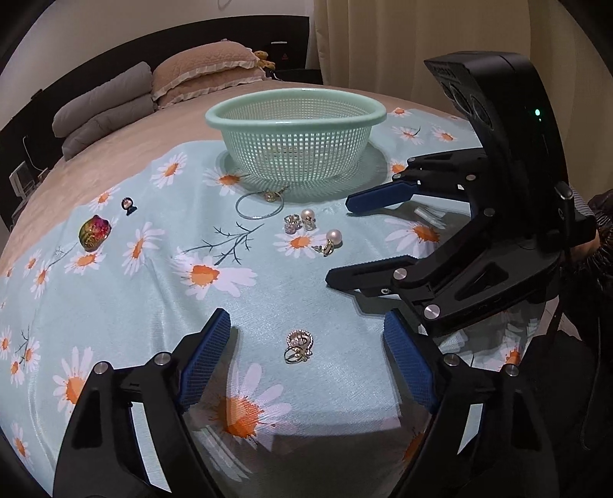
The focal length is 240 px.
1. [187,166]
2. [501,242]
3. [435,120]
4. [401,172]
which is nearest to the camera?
[501,242]

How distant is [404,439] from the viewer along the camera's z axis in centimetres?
8.1

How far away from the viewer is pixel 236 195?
22.9 centimetres

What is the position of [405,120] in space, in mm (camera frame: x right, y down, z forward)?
(202, -261, 396)

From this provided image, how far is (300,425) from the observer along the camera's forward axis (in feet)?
0.294

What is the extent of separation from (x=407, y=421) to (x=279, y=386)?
0.069 m

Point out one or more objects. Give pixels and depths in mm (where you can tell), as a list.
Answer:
- small dark charm [128,204]: 214 mm
- mint green mesh basket [295,114]
- gold sparkly earring [300,344]: 120 mm
- single pearl earring [329,239]: 176 mm
- iridescent cat-shaped trinket [94,231]
- gold charm [271,197]: 227 mm

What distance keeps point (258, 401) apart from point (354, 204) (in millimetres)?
158

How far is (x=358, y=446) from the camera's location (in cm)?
8.0

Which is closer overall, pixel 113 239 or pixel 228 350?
pixel 228 350

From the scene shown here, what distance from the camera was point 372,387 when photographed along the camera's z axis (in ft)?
0.340

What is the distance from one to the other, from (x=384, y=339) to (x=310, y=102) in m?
0.338

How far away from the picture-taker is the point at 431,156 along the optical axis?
0.524ft

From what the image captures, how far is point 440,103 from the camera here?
917mm

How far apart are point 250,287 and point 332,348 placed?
0.212 ft

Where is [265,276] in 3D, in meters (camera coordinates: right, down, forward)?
(-0.026, 0.018, 0.154)

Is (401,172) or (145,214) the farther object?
(145,214)

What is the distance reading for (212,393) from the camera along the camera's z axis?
97mm
